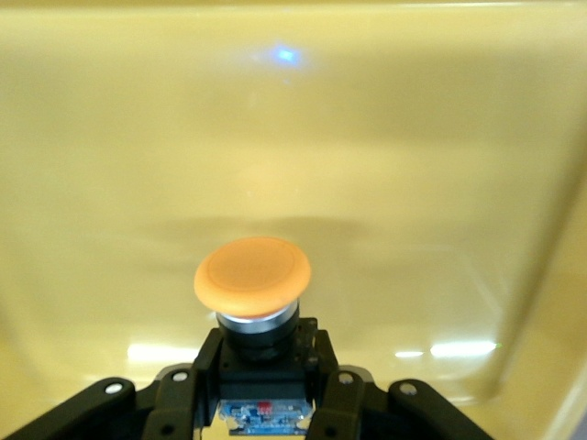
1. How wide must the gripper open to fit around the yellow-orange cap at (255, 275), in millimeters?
41
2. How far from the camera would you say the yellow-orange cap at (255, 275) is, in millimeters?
124
